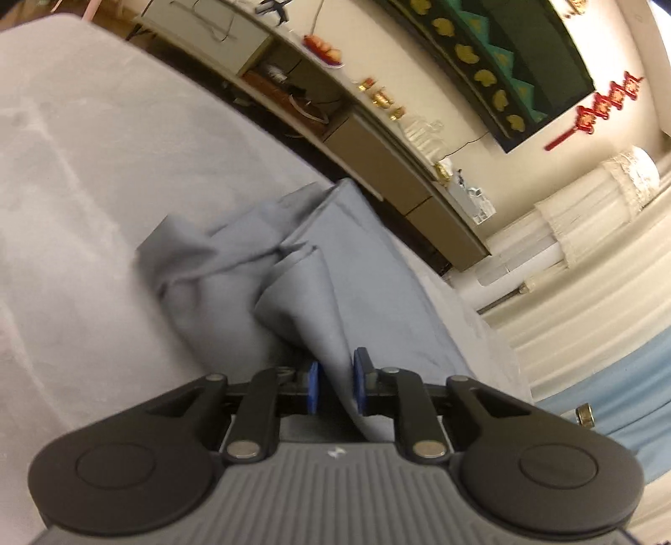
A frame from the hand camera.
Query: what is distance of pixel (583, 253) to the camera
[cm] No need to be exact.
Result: 158 centimeters.
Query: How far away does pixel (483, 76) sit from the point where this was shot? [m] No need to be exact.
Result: 1.22 meters.
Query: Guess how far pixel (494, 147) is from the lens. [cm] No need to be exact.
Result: 160 centimeters.
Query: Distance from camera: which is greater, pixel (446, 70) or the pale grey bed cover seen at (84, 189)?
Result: Pixel (446, 70).
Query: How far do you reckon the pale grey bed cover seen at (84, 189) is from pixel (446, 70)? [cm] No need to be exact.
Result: 168 centimeters.
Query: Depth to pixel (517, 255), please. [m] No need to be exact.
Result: 1.72 meters.
